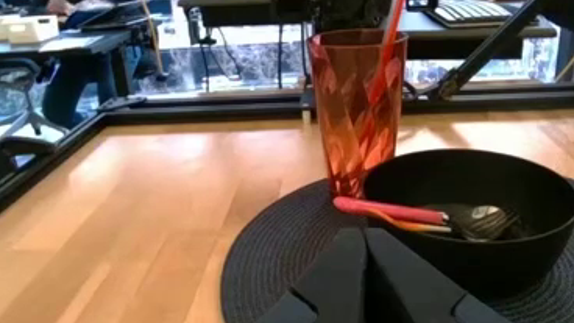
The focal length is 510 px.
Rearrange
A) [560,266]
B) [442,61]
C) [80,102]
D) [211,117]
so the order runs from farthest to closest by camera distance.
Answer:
[80,102] → [442,61] → [211,117] → [560,266]

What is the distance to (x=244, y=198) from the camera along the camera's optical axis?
53.4cm

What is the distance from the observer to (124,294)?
0.397 meters

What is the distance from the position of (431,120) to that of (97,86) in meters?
2.174

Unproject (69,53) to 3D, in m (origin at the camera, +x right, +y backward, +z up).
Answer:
(-0.850, -2.010, 0.421)

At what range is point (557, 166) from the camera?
55.8cm

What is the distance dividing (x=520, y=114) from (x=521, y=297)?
1.493ft

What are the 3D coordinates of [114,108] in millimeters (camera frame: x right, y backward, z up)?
(-276, -825, 85)

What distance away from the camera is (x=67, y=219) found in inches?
20.55

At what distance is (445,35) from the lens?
1.018 m

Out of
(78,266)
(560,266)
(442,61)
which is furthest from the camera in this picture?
(442,61)

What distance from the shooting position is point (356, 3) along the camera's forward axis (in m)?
0.513

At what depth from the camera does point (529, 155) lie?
1.938 feet

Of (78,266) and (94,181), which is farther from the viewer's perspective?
(94,181)

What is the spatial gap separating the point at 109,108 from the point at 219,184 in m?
0.347

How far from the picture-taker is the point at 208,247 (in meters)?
0.450

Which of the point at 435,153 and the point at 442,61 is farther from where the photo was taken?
the point at 442,61

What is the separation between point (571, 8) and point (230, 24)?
0.719m

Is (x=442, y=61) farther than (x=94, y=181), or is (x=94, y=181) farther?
(x=442, y=61)

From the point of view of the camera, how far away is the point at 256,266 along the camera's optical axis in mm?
413

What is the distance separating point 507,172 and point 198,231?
28.6cm

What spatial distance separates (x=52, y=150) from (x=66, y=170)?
0.128 feet

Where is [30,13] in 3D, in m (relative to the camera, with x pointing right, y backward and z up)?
(-1.233, -2.475, 0.713)
